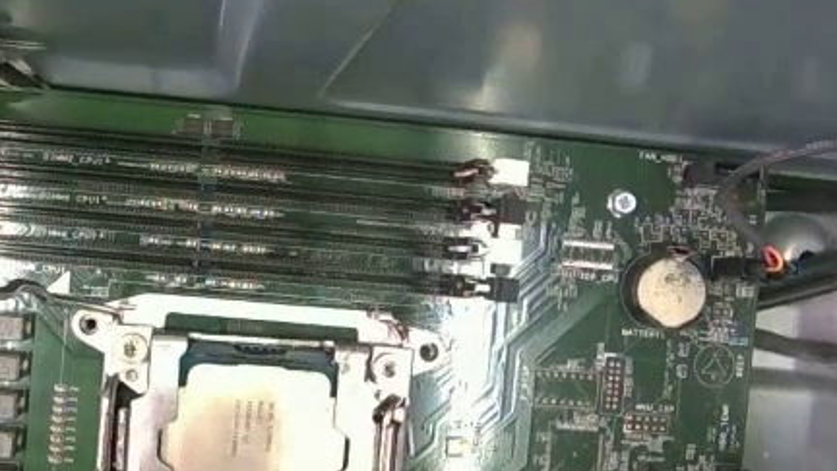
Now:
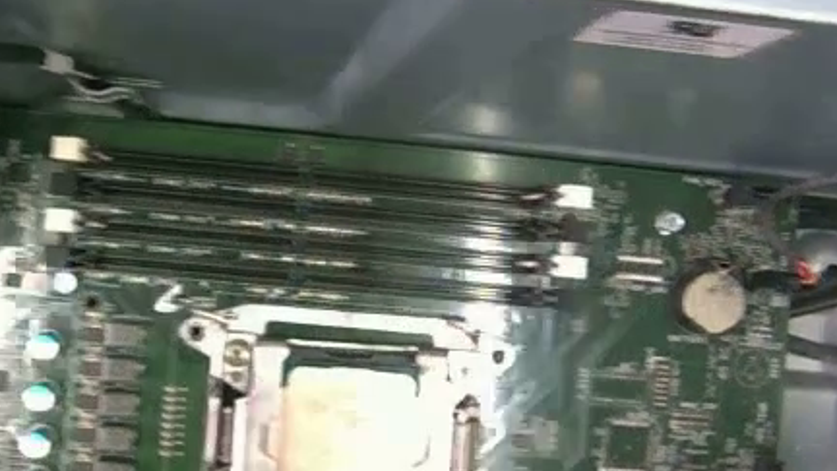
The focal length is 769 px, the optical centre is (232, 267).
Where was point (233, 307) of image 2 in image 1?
[129, 297]
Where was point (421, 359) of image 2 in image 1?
[340, 355]
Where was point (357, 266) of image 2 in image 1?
[269, 251]
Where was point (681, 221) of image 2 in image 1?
[634, 202]
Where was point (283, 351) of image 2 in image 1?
[182, 346]
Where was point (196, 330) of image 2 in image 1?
[89, 323]
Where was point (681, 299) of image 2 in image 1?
[633, 289]
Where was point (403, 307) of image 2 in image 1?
[321, 297]
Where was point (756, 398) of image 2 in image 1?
[719, 399]
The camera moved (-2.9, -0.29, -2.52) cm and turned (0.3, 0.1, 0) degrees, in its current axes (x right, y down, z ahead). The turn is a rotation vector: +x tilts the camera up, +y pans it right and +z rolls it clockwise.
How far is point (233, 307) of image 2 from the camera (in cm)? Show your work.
Match in image 1: (129, 297)
Lens distortion: small
With the camera's turn undone = (129, 297) rotated by (-0.3, -0.1, 0) degrees = (128, 301)
Parallax in x = 128 − 233 = -105 px
Pixels from centre = 128 − 232 = -104 px
Depth = (focal length × move right − pixels from centre × move ahead) / parallax = (769 × (-2.9) − (-104) × (-2.52)) / (-105) = (-2230.1 − 262.08) / (-105) = -2492.18 / (-105) = 23.7 cm
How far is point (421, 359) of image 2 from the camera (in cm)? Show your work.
Match in image 1: (340, 355)
Lens distortion: small
With the camera's turn undone = (340, 355) rotated by (-0.3, -0.1, 0) degrees = (339, 359)
Parallax in x = 339 − 421 = -82 px
Pixels from centre = 339 − 232 = 107 px
Depth = (focal length × move right − pixels from centre × move ahead) / parallax = (769 × (-2.9) − 107 × (-2.52)) / (-82) = (-2230.1 − (-269.64)) / (-82) = -1960.46 / (-82) = 23.9 cm
